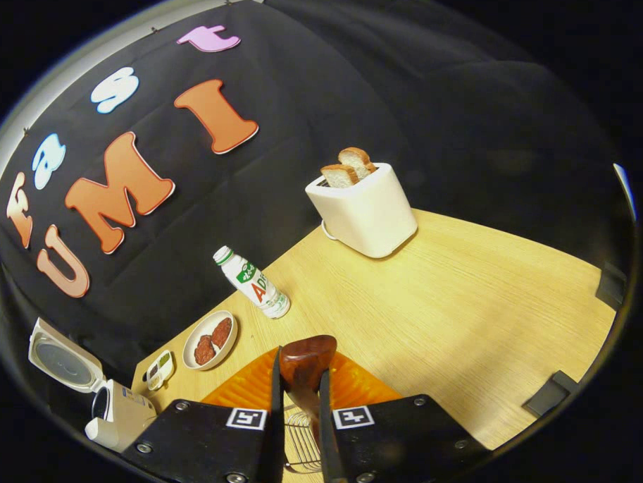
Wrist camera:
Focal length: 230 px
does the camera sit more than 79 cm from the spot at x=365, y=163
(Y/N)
N
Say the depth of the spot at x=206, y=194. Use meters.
The spot at x=206, y=194 sits about 0.562 m away.
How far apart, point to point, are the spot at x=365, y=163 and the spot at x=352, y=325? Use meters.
Approximately 0.288 m.
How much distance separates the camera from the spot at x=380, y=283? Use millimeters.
366 mm from the camera.
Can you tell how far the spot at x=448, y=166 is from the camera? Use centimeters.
I'd say 65.0 cm.
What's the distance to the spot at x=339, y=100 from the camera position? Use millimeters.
Roughly 604 mm.
